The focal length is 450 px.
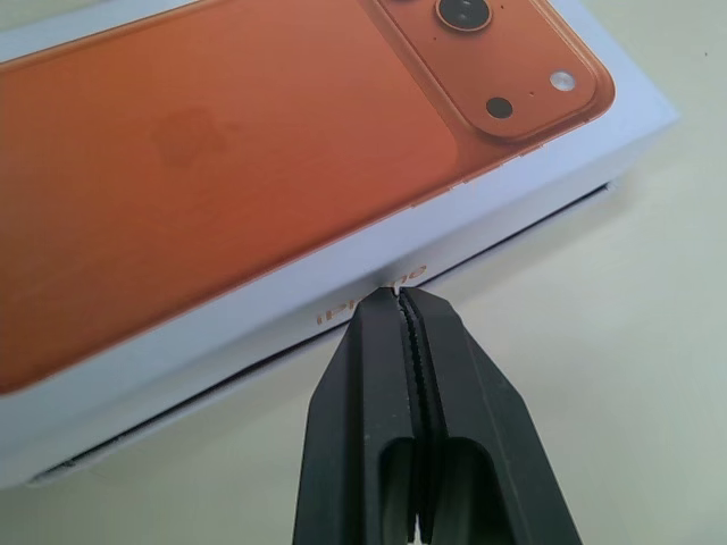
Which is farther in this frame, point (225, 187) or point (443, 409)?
point (225, 187)

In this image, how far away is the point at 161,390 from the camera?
89mm

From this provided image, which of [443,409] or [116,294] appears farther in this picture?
[116,294]

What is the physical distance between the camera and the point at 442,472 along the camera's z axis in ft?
0.195

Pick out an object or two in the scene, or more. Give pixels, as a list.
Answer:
- thin dark slit [534, 225]

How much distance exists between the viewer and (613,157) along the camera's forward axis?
0.109m

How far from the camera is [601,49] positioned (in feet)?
0.371

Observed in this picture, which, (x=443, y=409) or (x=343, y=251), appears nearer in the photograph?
(x=443, y=409)

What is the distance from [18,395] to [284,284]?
0.051 metres

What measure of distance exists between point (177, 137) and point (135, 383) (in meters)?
0.051

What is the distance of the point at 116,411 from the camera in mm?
87

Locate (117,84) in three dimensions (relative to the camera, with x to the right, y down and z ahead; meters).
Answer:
(-0.054, -0.042, 0.100)

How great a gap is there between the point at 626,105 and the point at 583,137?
0.054 ft

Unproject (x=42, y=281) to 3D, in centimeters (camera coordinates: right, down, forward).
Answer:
(-6.0, 0.2, 8.4)

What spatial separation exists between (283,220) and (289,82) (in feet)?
0.115

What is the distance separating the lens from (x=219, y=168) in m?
0.094

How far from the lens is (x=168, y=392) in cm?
9.2

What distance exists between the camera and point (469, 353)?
71 mm
